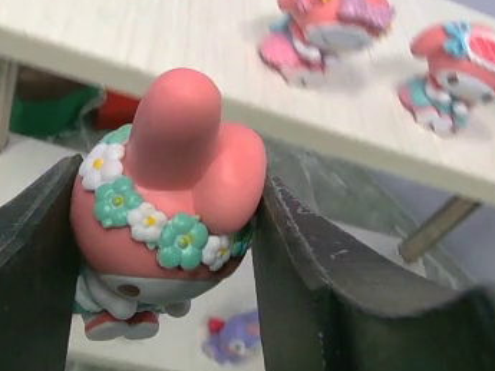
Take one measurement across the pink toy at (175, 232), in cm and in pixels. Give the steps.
Real size ≈ 3.9 cm
Endpoints: (89, 153), (224, 277)
Apparent size = √((224 − 89)² + (277 − 153)²) = 183 px
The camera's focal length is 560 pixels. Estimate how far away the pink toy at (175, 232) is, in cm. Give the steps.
Distance = focal length × real size ÷ apparent size = 560 × 3.9 ÷ 183 = 11.9 cm
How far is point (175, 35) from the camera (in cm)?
27.1
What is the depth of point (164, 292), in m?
0.12
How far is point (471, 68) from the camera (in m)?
0.26
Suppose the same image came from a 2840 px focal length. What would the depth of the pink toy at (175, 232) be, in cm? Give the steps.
Distance = focal length × real size ÷ apparent size = 2840 × 3.9 ÷ 183 = 60.5 cm
